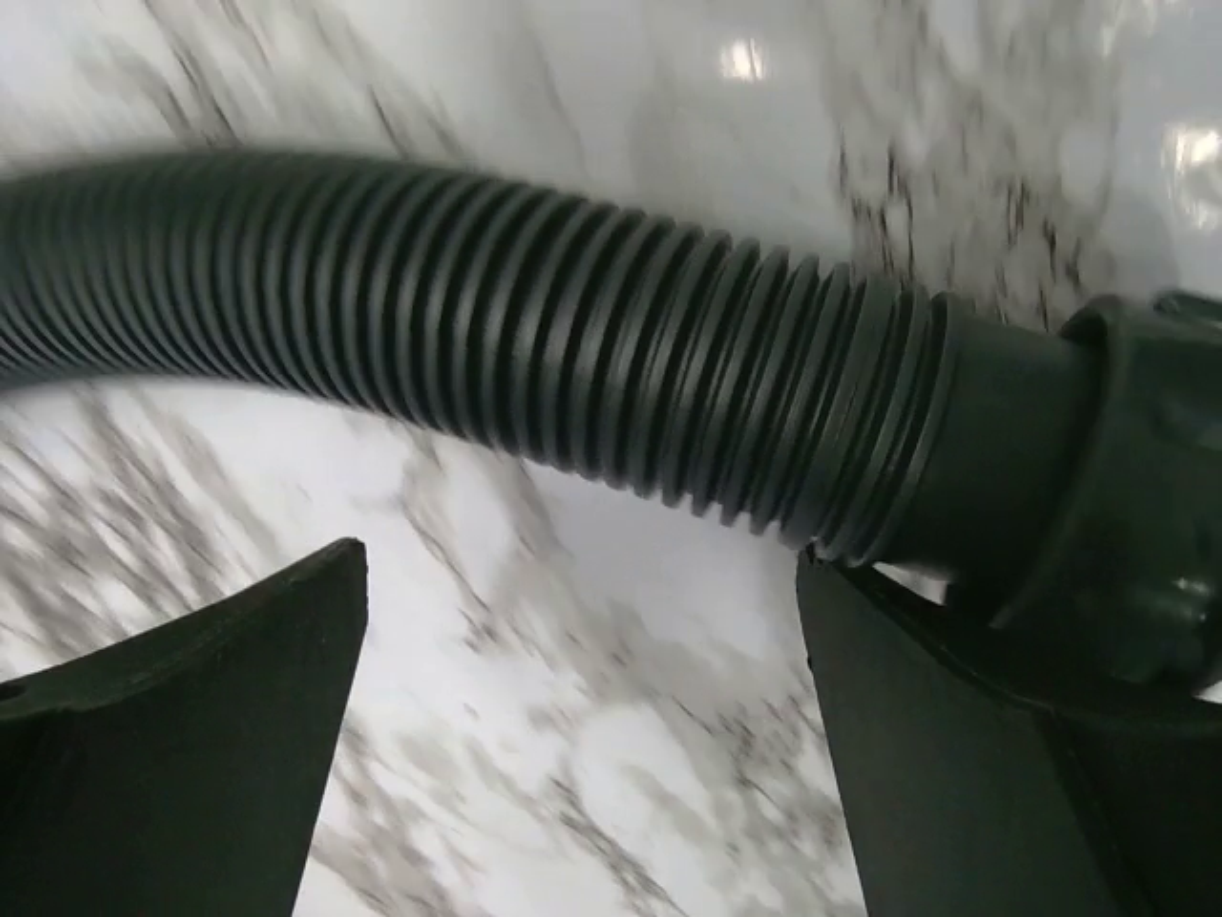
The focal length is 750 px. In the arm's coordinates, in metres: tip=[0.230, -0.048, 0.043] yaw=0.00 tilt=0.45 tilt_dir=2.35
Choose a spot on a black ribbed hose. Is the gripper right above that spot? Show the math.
Black ribbed hose: at (625, 348)
Spot straight below the gripper: (634, 476)
Error right in the picture ≈ 0.012 m
Error up in the picture ≈ 0.052 m
Picture right, in the arm's axes = (cos(yaw), sin(yaw)) = (cos(0.00), sin(0.00)) = (1.000, 0.000)
Picture up, in the arm's axes = (-sin(yaw), cos(yaw)) = (0.000, 1.000)
Move = error right · picture right + error up · picture up = 0.012 · (1.000, 0.000) + 0.052 · (0.000, 1.000) = (0.012, 0.052) m
Goal = tip + move = (0.230, -0.048) + (0.012, 0.052) = (0.242, 0.004) m
Distance to move = √(0.012² + 0.052²) = 0.053 m
Lined up (within 0.02 m)? 0.053 ≥ 0.02, so no
